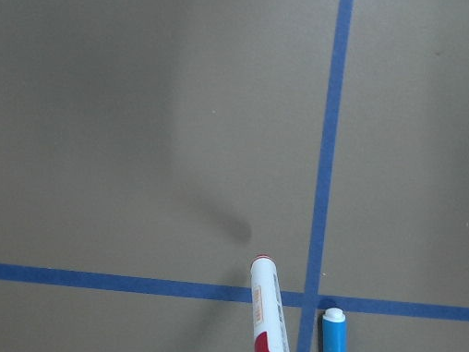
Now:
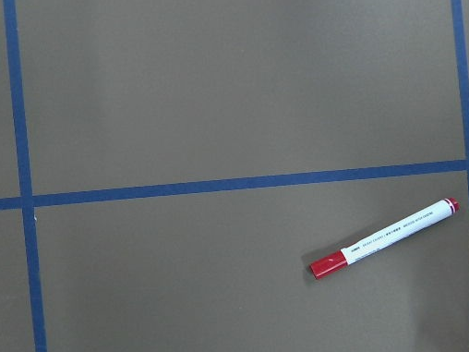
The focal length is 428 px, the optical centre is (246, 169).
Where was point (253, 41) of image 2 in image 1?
[42, 73]
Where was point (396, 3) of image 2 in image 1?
[255, 69]
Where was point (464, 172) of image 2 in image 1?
[299, 310]
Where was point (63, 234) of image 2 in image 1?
out of view
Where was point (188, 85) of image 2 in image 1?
out of view
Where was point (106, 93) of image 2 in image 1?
out of view
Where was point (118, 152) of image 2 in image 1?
out of view
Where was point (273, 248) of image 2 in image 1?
out of view
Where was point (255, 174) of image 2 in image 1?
[0, 260]
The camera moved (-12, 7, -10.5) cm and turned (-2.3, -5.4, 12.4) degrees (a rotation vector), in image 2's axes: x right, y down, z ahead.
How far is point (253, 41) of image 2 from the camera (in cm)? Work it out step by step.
Same point in image 1: (42, 73)
Lens distortion: small
With the camera's turn undone = (42, 73) rotated by (2.3, 5.4, -12.4) degrees = (71, 100)
Shift in x = 71 - 253 = -182 px
Pixels from centre = 71 - 246 = -175 px
Depth = (focal length * move right - pixels from centre * move ahead) / shift = (428 * (-12) - (-175) * (-10.5)) / (-182) = (-5136 - 1837.5) / (-182) = -6973.5 / (-182) = 38.3 cm
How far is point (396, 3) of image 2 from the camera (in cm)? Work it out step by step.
Same point in image 1: (255, 69)
Lens distortion: small
With the camera's turn undone = (255, 69) rotated by (2.3, 5.4, -12.4) degrees = (272, 46)
Shift in x = 272 - 396 = -124 px
Pixels from centre = 272 - 246 = 26 px
Depth = (focal length * move right - pixels from centre * move ahead) / shift = (428 * (-12) - 26 * (-10.5)) / (-124) = (-5136 - (-273)) / (-124) = -4863 / (-124) = 39.2 cm
